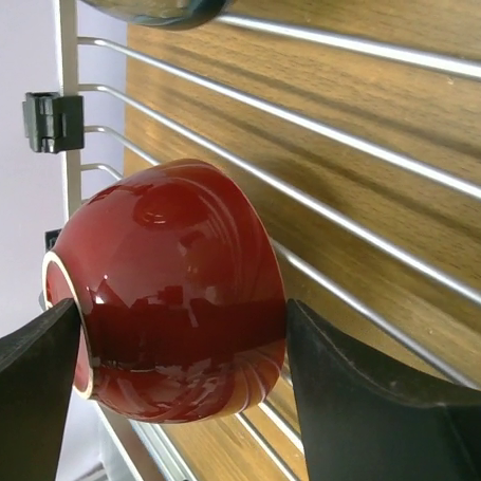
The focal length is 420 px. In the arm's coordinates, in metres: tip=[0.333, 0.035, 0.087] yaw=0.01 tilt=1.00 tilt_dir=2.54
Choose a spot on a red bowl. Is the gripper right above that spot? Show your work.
Red bowl: at (165, 261)
Where the gripper would land: (312, 263)
Error right in the picture: about 0.008 m (as if seen from straight overhead; perspective puts the point's pixel left of the landing spot)
Error up in the picture: about 0.025 m
Picture right, in the arm's axes = (cos(yaw), sin(yaw)) = (cos(0.01), sin(0.01)) = (1.000, 0.010)
Picture up, in the arm's axes = (-sin(yaw), cos(yaw)) = (-0.010, 1.000)
Move = error right * picture right + error up * picture up = 0.008 * (1.000, 0.010) + 0.025 * (-0.010, 1.000) = (0.008, 0.025) m
New position = tip + move = (0.333, 0.035) + (0.008, 0.025) = (0.341, 0.060) m
Length of the move = sqrt(0.008^2 + 0.025^2) = 0.026 m
Lined up (within 0.02 m)? 0.026 >= 0.02, so no
